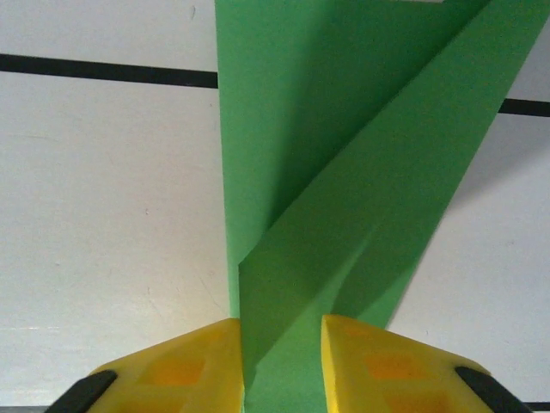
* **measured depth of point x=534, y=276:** 4.2 inches
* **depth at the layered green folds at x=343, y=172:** 3.2 inches
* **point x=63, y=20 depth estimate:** 3.1 inches
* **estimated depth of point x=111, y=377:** 2.5 inches
